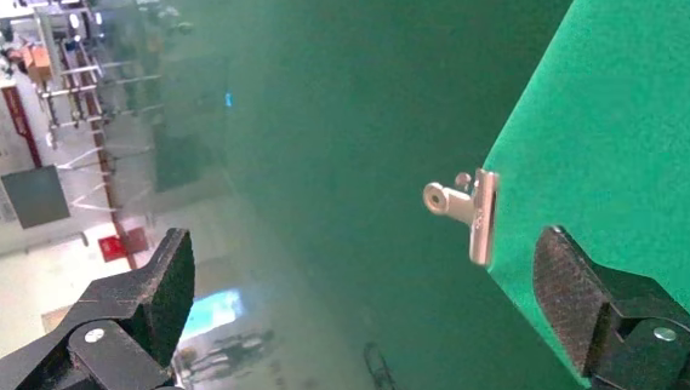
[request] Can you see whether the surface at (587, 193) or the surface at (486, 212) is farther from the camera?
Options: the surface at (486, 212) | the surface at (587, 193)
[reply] the surface at (486, 212)
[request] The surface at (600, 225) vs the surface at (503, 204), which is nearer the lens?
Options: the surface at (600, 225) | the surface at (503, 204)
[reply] the surface at (600, 225)
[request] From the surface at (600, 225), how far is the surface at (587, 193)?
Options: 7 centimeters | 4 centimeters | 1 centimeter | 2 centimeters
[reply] 2 centimeters
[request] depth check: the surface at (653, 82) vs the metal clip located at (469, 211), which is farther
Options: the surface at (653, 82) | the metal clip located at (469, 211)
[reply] the metal clip located at (469, 211)
